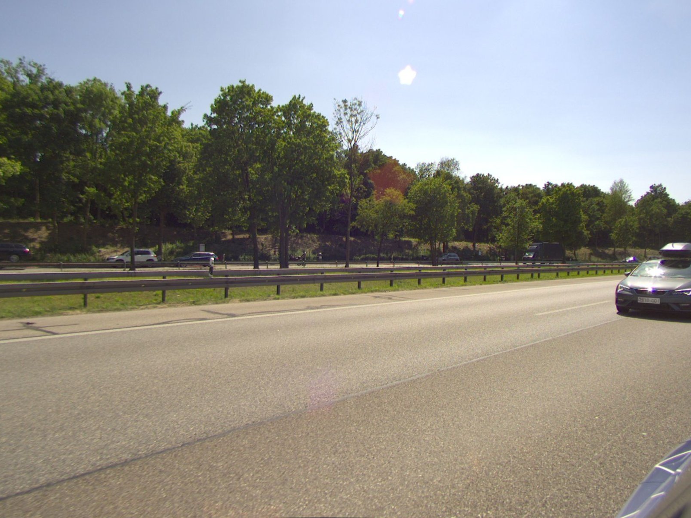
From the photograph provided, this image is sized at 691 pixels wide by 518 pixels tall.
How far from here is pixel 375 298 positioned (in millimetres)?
14560

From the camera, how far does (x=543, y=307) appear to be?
12315 mm

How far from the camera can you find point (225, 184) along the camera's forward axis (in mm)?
30268

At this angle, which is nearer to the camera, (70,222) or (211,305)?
(211,305)

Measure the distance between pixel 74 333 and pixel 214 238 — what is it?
5326cm

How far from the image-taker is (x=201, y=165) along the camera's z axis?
29.5m

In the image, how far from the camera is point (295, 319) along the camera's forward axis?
9543mm

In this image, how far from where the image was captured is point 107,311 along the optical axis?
1034 cm

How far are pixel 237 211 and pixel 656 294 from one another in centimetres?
2275

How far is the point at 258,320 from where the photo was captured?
913cm

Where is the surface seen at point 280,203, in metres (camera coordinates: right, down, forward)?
(-4.45, -3.67, 29.28)

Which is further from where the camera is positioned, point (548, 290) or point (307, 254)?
point (307, 254)

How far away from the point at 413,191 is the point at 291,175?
17982mm

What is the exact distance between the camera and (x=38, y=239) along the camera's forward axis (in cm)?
4650

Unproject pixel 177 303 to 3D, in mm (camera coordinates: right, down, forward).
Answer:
(-4705, 1188, 11787)

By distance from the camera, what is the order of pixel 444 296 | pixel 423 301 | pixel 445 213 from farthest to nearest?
pixel 445 213, pixel 444 296, pixel 423 301

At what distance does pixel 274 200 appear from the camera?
1111 inches

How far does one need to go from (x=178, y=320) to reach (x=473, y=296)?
1029cm

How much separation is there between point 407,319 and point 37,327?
297 inches

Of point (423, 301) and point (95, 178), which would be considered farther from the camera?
point (95, 178)

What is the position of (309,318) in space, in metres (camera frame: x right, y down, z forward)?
(-0.81, 1.28, 9.53)

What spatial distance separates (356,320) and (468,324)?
2366 millimetres

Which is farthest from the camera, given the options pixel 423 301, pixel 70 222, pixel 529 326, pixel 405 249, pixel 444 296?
pixel 405 249
